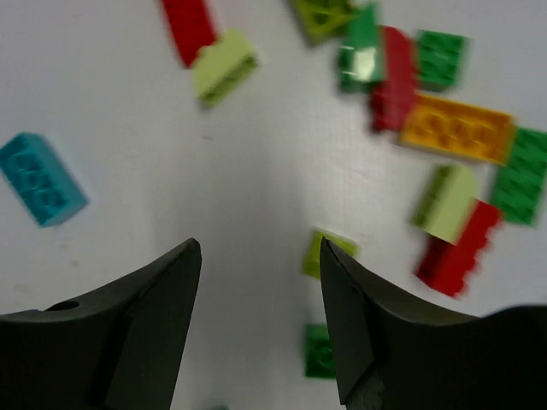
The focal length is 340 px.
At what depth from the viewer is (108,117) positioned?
0.833ft

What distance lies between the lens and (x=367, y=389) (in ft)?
0.253

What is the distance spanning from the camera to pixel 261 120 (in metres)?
0.245

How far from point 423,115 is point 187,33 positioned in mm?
169

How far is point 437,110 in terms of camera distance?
8.54 inches

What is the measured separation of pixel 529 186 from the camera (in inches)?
8.76

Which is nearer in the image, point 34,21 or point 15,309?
point 34,21

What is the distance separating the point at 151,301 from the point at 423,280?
19.7 cm

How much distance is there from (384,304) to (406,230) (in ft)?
0.590

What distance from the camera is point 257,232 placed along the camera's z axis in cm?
25.2

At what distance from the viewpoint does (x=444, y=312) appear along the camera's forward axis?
0.241 ft

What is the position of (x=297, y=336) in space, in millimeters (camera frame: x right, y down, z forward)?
(18, 97, 257)

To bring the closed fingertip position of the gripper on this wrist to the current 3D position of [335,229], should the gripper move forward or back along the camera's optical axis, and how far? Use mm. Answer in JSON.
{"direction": "forward", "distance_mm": 98}

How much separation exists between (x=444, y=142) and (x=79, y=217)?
0.900ft

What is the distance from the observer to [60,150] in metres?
0.259

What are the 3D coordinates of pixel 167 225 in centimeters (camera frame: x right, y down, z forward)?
(-8.2, 1.2, 25.8)

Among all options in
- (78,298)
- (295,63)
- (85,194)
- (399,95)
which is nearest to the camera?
(78,298)

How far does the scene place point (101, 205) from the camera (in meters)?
0.260

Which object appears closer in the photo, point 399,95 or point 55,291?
point 399,95

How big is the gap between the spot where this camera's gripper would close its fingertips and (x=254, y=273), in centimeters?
11.1

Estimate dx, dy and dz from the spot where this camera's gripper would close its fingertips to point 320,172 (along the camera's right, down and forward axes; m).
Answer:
(0.041, -0.044, 0.095)

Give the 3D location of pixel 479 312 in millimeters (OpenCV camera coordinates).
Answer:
(151, 75, 244)

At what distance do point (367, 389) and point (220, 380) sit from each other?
0.723 ft

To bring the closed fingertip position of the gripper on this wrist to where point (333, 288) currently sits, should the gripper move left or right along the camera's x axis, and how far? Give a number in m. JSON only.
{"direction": "right", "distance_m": 0.027}

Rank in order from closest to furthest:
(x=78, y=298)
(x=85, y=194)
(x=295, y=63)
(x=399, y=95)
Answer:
(x=78, y=298) → (x=399, y=95) → (x=295, y=63) → (x=85, y=194)

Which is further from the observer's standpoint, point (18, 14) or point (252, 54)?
point (18, 14)

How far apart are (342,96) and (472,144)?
92mm
